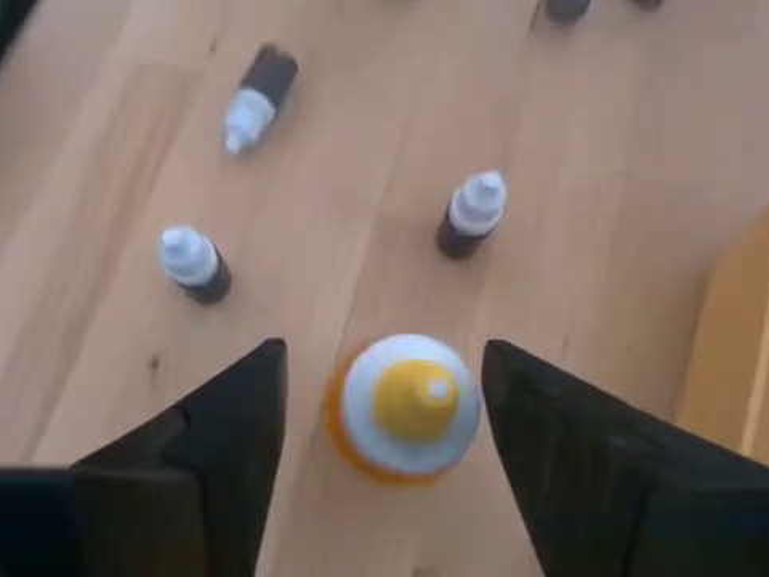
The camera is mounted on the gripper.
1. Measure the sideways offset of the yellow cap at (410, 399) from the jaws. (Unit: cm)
0.3 cm right
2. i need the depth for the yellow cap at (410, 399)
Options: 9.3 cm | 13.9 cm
9.3 cm
